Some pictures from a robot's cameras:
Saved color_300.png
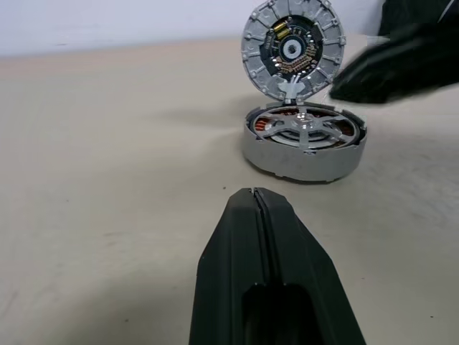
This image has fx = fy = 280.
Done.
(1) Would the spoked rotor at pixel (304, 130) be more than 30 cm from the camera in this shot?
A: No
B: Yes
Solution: A
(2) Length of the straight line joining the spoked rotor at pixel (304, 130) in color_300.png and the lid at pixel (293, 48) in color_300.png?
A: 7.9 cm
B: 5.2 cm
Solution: A
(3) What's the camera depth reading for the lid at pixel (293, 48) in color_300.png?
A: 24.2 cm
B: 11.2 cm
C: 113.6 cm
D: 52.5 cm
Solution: A
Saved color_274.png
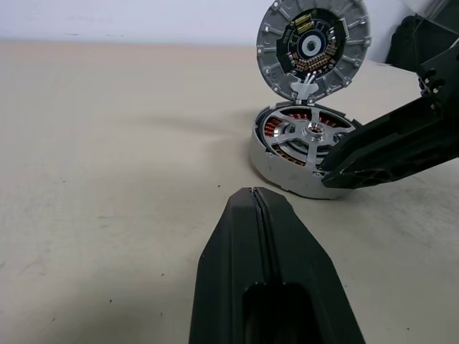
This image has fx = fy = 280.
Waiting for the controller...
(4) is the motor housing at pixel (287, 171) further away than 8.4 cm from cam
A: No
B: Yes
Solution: B
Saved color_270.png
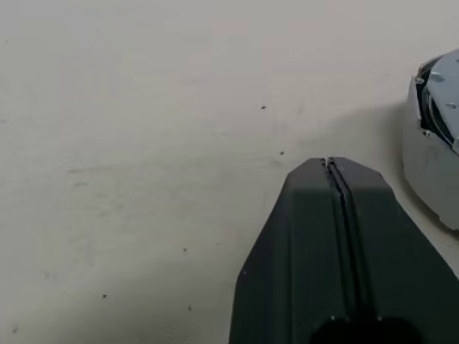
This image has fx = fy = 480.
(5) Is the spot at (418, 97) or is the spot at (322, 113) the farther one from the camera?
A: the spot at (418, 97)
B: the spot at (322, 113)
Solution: B
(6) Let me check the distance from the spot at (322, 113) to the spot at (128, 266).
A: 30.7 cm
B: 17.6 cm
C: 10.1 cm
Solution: C
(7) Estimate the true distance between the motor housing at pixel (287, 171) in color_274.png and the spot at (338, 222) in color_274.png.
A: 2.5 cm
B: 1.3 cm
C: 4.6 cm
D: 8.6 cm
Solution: C
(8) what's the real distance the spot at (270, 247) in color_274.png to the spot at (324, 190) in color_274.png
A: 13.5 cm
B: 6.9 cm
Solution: A
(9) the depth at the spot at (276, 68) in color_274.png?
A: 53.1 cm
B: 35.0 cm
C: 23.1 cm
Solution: C
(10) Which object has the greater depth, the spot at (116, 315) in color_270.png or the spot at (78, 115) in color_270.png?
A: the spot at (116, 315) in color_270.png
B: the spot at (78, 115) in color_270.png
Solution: B
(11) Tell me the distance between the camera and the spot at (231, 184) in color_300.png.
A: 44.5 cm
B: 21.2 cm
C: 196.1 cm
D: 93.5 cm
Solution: B
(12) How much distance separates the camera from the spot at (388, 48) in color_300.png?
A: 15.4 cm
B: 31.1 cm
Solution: A
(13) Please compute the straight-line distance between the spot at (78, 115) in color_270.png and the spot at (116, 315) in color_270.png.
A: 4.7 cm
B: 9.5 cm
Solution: B
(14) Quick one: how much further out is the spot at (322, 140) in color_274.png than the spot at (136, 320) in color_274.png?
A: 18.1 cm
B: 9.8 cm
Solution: B
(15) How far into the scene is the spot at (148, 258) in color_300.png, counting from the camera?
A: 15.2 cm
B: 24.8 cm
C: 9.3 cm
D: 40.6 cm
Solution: A
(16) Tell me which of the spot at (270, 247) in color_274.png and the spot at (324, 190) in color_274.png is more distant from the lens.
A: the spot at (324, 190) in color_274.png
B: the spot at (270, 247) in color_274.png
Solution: A
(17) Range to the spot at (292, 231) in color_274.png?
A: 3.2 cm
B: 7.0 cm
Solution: B
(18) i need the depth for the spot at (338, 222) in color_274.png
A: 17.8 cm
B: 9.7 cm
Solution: A
